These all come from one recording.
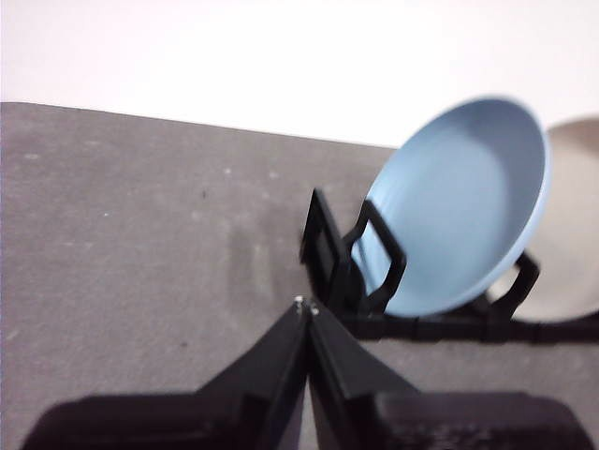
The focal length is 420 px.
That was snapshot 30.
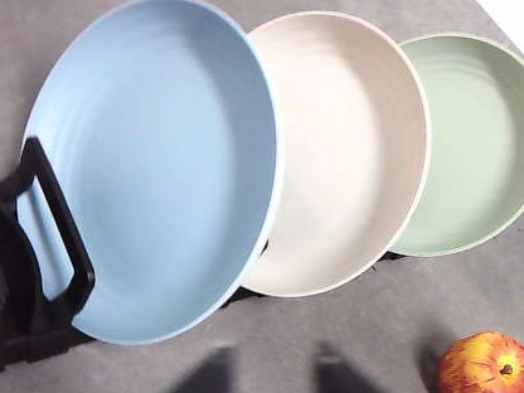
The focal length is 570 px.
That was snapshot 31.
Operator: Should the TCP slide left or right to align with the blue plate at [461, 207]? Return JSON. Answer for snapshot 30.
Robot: {"estimate": "right"}
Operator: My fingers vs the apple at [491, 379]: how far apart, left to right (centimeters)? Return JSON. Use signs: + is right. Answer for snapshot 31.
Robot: {"right_cm": 16.3}
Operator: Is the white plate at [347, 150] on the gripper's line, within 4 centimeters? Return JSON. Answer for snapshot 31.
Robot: {"estimate": false}
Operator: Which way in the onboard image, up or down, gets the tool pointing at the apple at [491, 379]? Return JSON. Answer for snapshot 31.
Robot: {"estimate": "down"}
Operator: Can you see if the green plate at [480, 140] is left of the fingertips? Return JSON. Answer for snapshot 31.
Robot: {"estimate": false}
